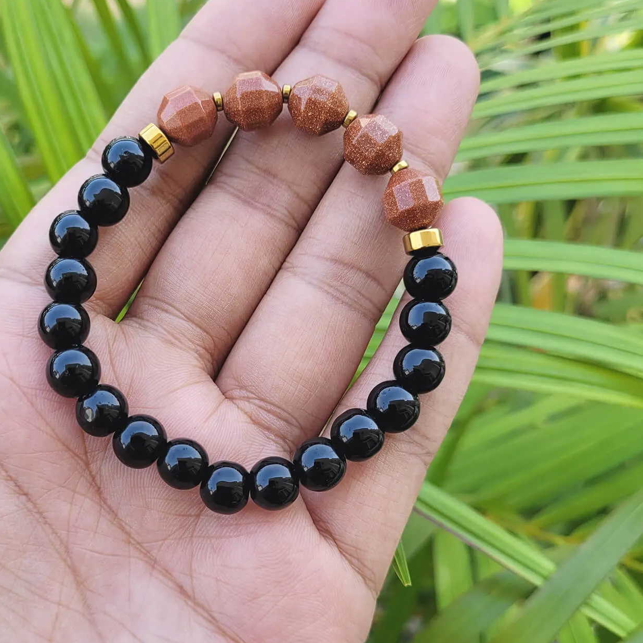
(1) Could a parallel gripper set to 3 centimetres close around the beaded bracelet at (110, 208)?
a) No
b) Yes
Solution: a
